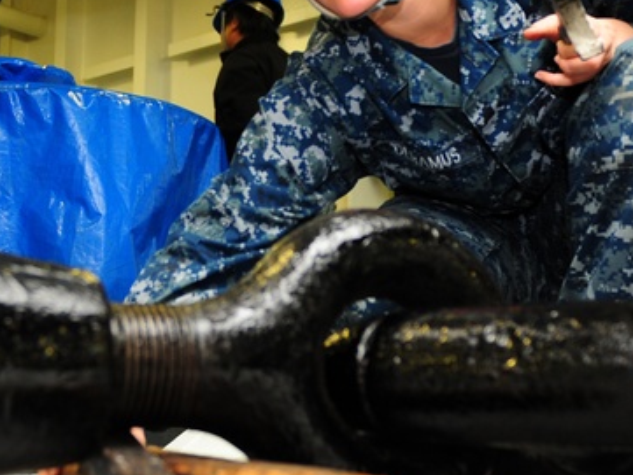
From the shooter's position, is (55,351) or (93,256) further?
(93,256)

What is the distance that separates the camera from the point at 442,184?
2.06m

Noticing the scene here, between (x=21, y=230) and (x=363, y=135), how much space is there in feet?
5.06

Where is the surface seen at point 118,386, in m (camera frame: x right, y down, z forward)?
(-0.14, 0.10, 0.78)

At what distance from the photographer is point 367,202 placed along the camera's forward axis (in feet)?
23.0

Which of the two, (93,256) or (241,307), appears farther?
(93,256)

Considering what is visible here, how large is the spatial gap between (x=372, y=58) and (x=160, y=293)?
1.92ft

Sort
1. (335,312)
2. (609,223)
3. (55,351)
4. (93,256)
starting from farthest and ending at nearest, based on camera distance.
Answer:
(93,256)
(609,223)
(335,312)
(55,351)

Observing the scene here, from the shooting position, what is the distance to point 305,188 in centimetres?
195

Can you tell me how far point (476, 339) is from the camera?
82 cm

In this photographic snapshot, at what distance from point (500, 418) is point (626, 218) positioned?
2.80ft

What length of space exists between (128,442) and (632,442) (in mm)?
331

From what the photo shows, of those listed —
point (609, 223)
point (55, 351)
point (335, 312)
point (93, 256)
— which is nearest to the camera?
point (55, 351)

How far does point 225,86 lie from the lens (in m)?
4.88

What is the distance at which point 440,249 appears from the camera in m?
0.92

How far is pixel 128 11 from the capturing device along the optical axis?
9.04 m

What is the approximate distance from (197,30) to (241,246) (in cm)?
671

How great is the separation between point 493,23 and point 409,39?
0.48 feet

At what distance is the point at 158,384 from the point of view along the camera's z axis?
80 cm

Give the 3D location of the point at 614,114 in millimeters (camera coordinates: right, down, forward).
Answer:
(413, -175, 1653)

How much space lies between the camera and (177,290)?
67.9 inches

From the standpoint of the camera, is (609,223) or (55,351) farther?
(609,223)

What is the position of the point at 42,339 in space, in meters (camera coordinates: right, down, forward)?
(-0.18, 0.07, 0.73)
